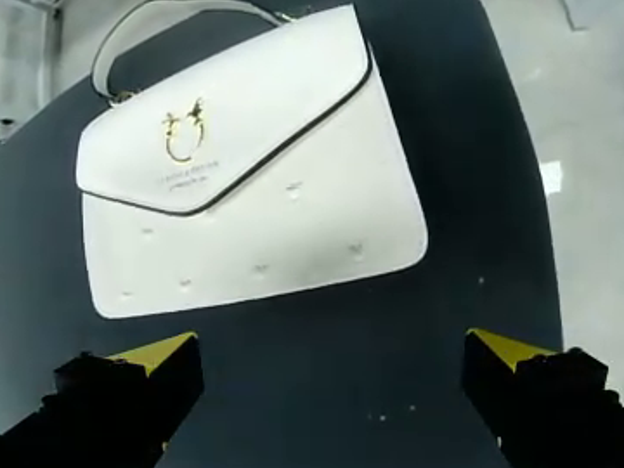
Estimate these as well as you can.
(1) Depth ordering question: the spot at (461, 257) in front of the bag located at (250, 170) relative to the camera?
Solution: no
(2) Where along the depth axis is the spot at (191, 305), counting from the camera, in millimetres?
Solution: 179 millimetres
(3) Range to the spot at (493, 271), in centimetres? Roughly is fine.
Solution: 19 centimetres
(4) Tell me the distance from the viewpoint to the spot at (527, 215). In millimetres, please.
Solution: 185 millimetres
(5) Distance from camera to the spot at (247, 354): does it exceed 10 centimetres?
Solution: yes
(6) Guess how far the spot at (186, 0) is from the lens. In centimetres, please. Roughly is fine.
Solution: 21 centimetres
